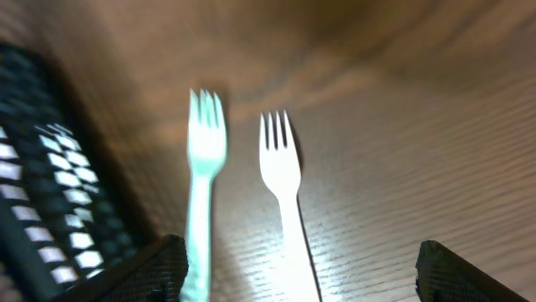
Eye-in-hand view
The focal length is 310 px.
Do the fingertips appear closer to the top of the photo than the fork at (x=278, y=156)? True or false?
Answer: False.
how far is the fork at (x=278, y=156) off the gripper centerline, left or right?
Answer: 1.5 cm left.
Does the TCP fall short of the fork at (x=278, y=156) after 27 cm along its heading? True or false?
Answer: False.
